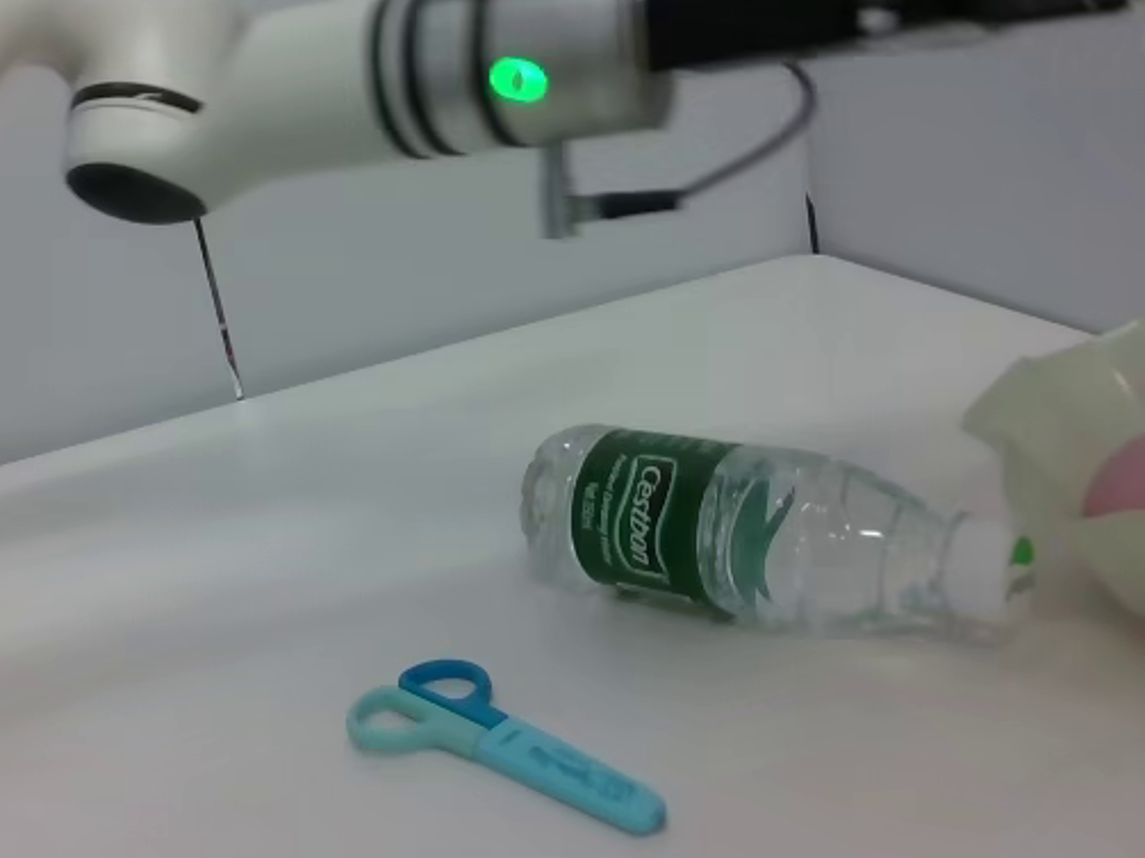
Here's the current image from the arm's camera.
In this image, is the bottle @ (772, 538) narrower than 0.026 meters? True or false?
False.
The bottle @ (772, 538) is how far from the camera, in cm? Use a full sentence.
Along the camera's viewing axis, the bottle @ (772, 538) is 46.3 centimeters out.
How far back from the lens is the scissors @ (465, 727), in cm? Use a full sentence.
The camera sees the scissors @ (465, 727) at a depth of 44.7 centimeters.
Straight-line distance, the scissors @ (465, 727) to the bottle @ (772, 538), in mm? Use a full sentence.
A straight line from the scissors @ (465, 727) to the bottle @ (772, 538) would be 120 millimeters long.
